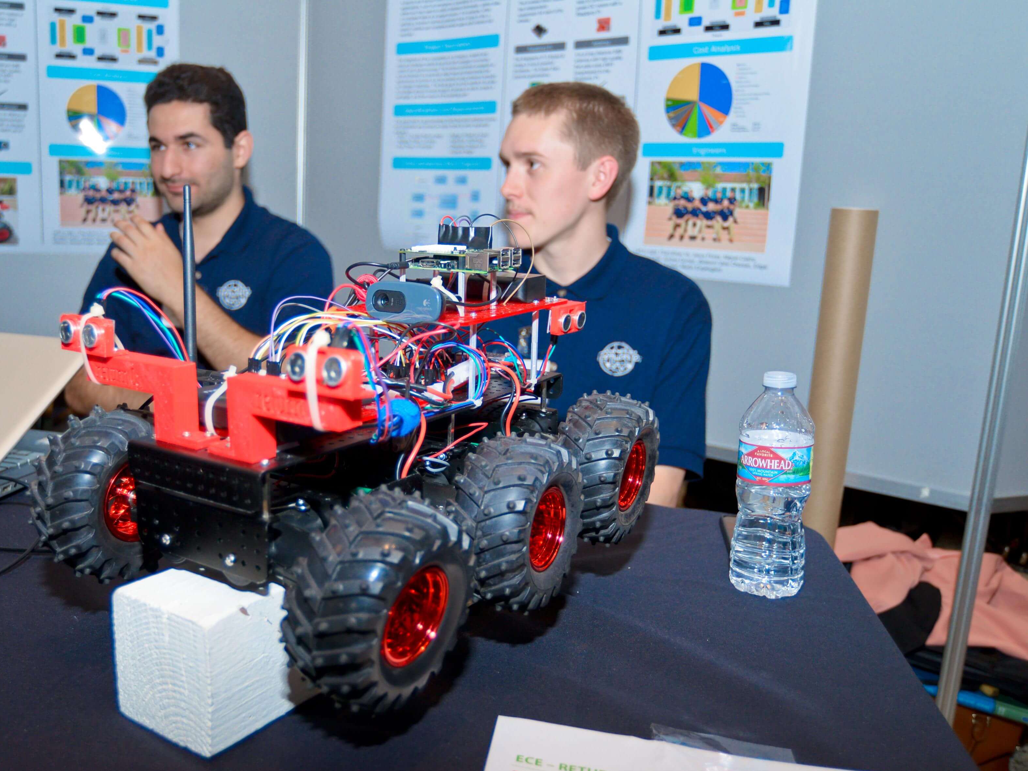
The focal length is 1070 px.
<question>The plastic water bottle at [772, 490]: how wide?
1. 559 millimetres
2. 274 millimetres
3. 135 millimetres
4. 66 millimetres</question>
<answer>4</answer>
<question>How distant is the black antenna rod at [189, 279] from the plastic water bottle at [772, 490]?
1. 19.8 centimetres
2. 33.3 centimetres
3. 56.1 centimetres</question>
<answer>3</answer>
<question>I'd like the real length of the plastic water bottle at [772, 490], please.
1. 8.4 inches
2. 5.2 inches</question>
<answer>1</answer>
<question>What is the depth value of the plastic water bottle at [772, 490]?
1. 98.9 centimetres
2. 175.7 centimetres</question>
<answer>1</answer>
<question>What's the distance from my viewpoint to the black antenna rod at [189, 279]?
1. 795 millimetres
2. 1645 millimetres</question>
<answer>1</answer>
